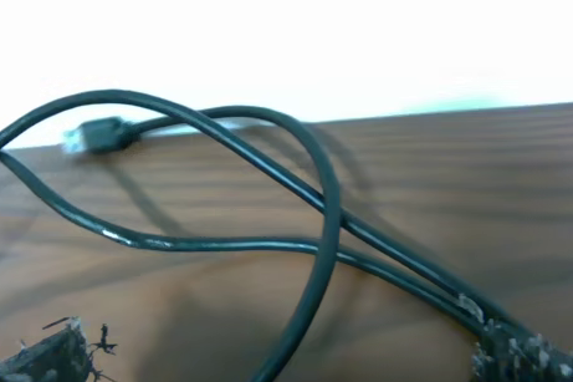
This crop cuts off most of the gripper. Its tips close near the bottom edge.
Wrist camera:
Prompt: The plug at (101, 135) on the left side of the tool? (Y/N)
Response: Y

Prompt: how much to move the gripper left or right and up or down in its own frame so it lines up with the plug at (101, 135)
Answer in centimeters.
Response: 8 centimeters left and 3 centimeters up

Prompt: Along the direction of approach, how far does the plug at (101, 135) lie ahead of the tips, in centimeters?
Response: ~10 centimeters

